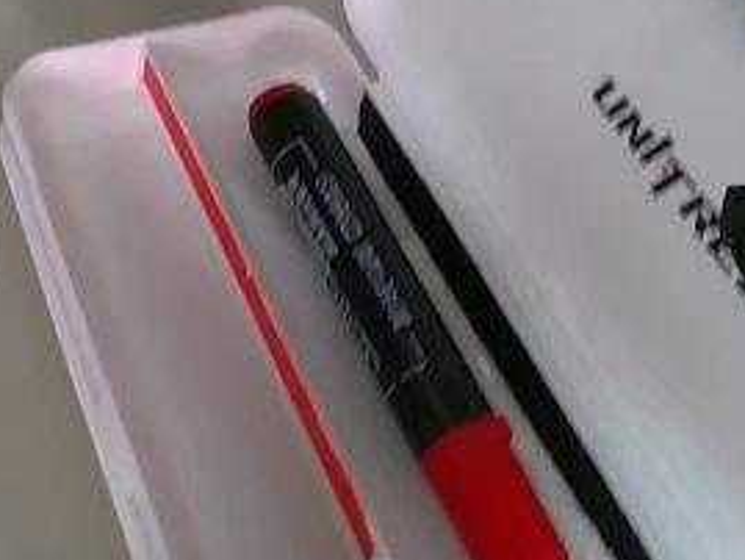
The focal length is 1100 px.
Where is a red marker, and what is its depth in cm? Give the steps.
Pixel: (458, 436)
Edges: (372, 366), (443, 327)
Size in the image = sqrt((443 - 372)^2 + (366 - 327)^2) = 81 px
True size ≈ 1.7 cm
Distance from the camera = focal length * true size / size in the image = 1100 * 1.7 / 81 = 23.1 cm
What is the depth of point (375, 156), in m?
0.271
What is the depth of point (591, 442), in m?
0.223
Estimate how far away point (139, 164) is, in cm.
27.2
